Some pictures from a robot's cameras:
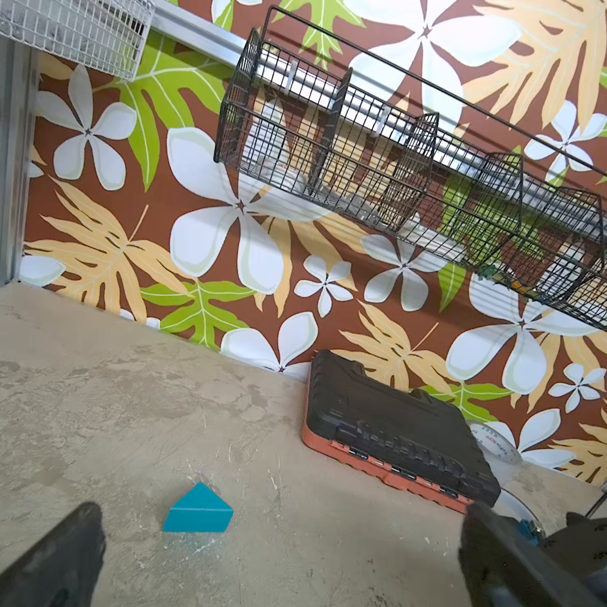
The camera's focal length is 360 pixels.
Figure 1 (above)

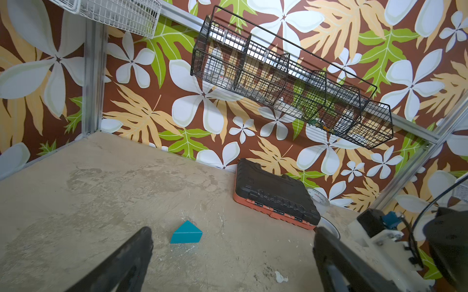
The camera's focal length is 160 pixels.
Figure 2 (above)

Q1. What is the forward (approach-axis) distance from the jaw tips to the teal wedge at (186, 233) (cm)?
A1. Looks like 15.3 centimeters.

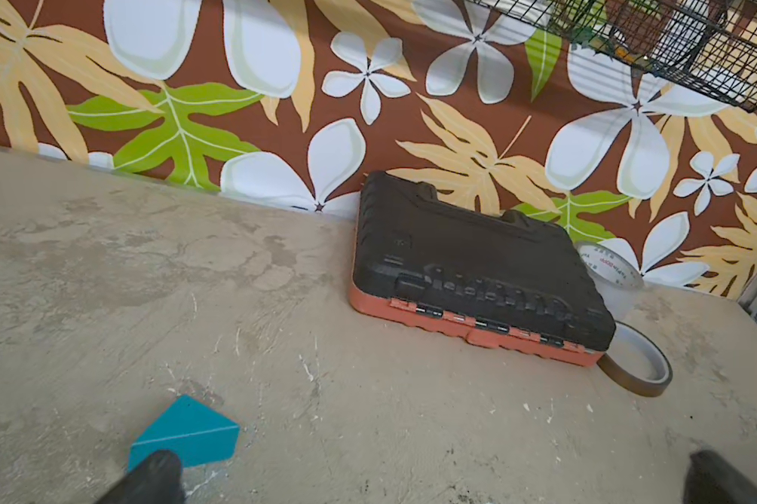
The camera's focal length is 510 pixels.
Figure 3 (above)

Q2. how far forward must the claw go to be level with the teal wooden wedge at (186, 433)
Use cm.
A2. 14.6 centimeters more.

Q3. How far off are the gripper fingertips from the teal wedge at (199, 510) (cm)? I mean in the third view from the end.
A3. 26.0 centimeters, roughly.

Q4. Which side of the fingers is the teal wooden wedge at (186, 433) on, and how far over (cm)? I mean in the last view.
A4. My estimate is 14.1 centimeters left.

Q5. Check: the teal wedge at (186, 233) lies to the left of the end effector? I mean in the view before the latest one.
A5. yes

